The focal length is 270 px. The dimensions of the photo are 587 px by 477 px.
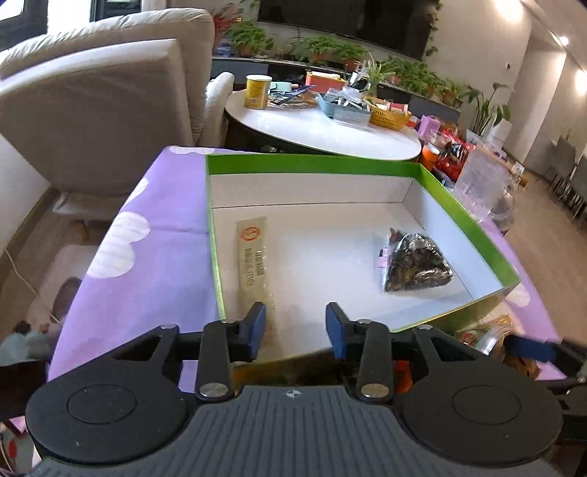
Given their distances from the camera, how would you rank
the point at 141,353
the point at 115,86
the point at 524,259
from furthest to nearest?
the point at 524,259 → the point at 115,86 → the point at 141,353

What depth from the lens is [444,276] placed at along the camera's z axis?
25.1 centimetres

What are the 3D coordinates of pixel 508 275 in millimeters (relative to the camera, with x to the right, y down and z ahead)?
(219, 30, 217)

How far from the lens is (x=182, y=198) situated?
0.298 m

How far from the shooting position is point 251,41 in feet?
5.640

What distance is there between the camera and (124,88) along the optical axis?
361mm

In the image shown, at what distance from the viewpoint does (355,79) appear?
3.619 feet

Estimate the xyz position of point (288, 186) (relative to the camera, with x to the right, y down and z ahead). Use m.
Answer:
(-0.005, -0.065, 0.302)

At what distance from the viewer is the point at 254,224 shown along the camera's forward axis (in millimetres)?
277

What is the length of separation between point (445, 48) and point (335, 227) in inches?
111.21

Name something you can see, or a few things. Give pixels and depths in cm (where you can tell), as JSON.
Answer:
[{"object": "green-rimmed box", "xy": [465, 217], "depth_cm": 27.2}, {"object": "beige sofa", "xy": [95, 106], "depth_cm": 37.7}, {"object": "round white table", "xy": [319, 128], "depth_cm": 78.9}, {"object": "clear plastic jug", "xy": [484, 183]}, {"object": "long tan snack stick", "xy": [253, 261], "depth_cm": 24.0}]

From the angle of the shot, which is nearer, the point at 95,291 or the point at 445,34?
the point at 95,291

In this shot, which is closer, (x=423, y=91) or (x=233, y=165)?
(x=233, y=165)

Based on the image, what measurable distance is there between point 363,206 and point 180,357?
1.005 ft

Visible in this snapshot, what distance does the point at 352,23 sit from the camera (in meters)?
1.734

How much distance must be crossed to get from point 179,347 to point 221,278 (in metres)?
0.149

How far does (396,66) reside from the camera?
78.10 inches

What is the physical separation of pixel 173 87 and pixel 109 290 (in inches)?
15.10
